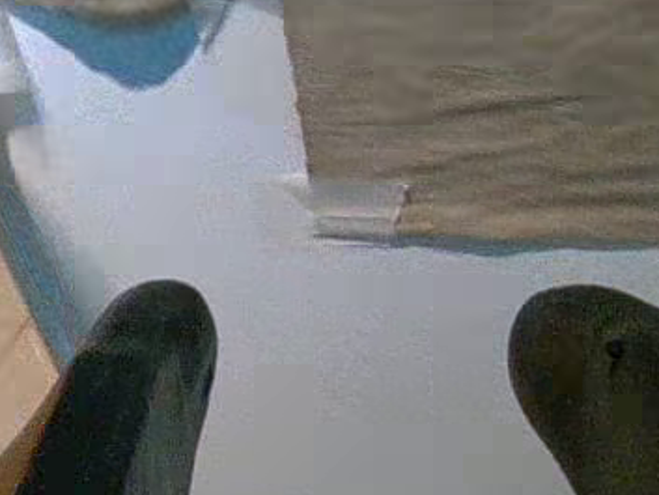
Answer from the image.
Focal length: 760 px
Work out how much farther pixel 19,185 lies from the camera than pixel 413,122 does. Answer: 9.2 cm
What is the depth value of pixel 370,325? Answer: 40.7 cm
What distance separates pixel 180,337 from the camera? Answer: 8.9 cm
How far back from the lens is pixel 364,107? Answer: 31.4 cm
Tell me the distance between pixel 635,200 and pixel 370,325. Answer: 15.4 cm
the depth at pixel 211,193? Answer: 37.5 cm
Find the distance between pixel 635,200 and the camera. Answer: 31.0 cm
